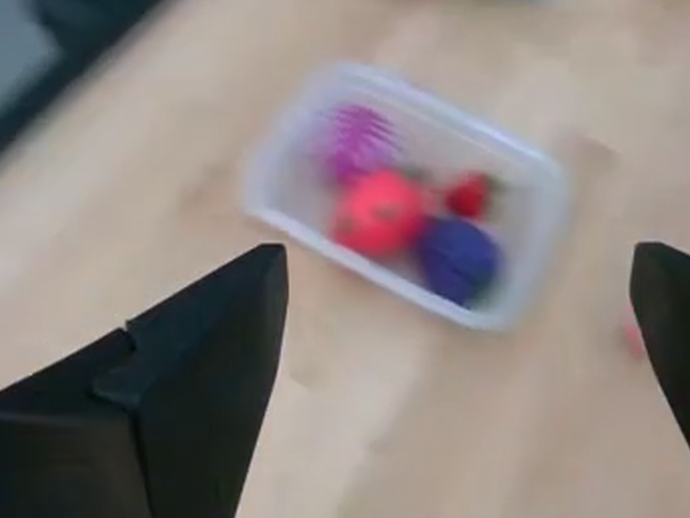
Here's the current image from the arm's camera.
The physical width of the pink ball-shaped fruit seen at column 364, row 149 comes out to 5 centimetres.
